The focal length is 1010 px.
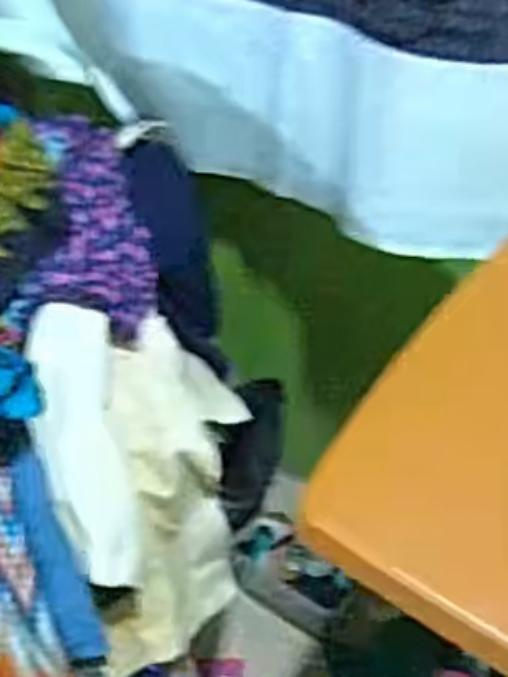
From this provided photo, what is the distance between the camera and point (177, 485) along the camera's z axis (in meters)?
0.971

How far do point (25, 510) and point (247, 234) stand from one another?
0.738 metres

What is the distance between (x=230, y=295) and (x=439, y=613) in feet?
2.568

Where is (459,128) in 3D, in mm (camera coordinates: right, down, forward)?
(214, -216, 1138)

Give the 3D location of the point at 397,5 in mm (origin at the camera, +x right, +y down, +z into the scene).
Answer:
(134, -311, 1038)

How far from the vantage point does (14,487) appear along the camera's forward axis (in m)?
0.870

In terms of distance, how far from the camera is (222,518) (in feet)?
3.351

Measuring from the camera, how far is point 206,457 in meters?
0.996

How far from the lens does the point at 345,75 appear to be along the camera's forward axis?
3.588 ft

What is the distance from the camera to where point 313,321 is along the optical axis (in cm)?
159.6

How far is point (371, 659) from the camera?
1.514 metres

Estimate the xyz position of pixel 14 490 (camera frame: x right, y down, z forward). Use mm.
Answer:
(-213, 135, 871)

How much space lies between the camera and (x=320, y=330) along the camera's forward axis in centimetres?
159.3

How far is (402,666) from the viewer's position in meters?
1.489

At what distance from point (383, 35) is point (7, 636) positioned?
0.684 meters

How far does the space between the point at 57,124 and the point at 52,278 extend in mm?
227
